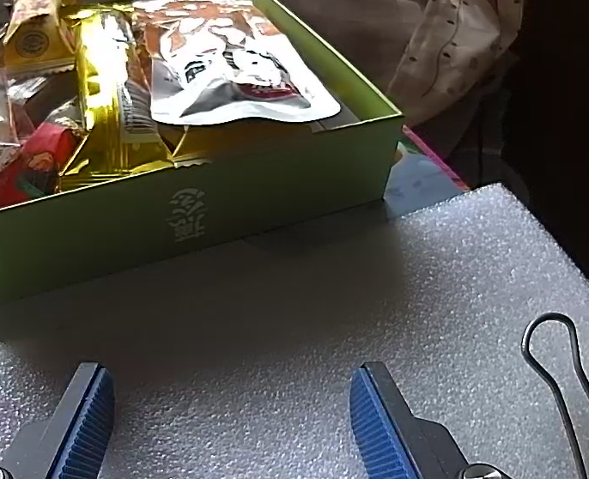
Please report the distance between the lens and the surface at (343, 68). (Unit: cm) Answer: 18.5 cm
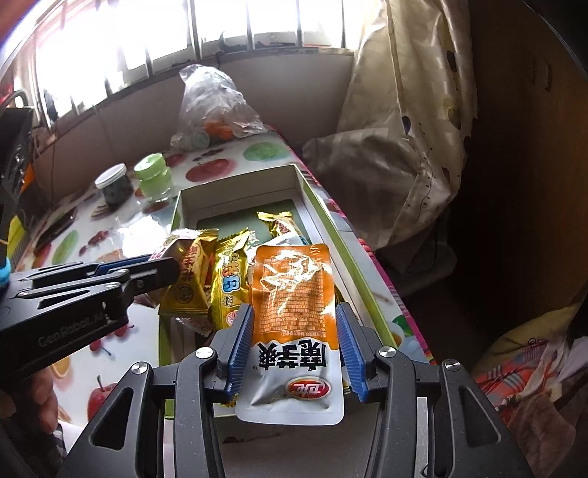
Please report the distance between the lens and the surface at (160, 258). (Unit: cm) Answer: 13.0 cm
